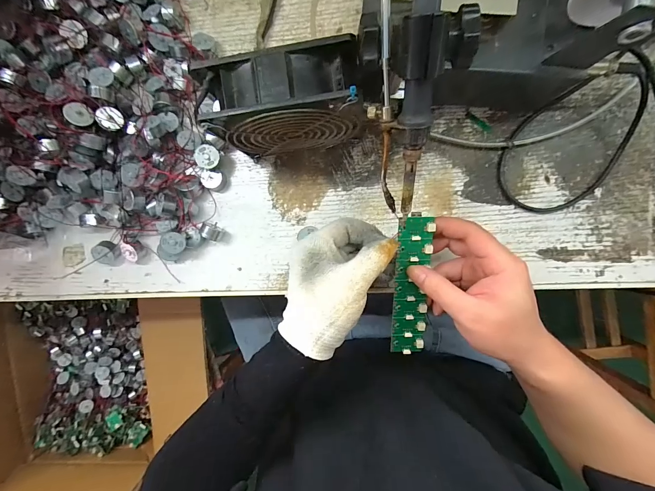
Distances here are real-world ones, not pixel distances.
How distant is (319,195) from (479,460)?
0.280 metres

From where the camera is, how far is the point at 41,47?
309 millimetres

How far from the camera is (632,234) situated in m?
0.298

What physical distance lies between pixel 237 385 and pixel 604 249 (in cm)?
37.9

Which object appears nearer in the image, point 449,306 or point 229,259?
point 449,306

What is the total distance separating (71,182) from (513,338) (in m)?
0.433

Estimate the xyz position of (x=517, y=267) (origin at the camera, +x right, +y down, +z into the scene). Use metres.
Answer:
(0.147, 0.017, 0.233)

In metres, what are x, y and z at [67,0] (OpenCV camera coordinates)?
(-0.266, -0.251, 0.309)

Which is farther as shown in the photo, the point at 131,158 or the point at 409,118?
the point at 131,158

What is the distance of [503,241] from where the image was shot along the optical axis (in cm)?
31.3

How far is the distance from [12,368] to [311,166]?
0.676 meters

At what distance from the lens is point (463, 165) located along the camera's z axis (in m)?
0.311

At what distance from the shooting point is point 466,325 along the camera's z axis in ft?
0.789

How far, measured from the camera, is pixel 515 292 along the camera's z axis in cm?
23.0

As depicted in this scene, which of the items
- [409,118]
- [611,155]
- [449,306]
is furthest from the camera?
[611,155]

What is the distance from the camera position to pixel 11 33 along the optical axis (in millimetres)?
315

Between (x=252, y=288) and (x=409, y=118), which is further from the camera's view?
(x=252, y=288)

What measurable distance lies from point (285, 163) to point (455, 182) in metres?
0.181

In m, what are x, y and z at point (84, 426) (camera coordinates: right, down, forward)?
(-0.468, 0.349, 0.581)

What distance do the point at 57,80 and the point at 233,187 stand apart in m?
0.209

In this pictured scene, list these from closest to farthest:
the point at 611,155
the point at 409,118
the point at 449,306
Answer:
the point at 409,118, the point at 449,306, the point at 611,155

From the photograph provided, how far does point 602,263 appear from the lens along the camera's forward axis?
302 mm

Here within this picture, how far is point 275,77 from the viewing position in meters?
0.206
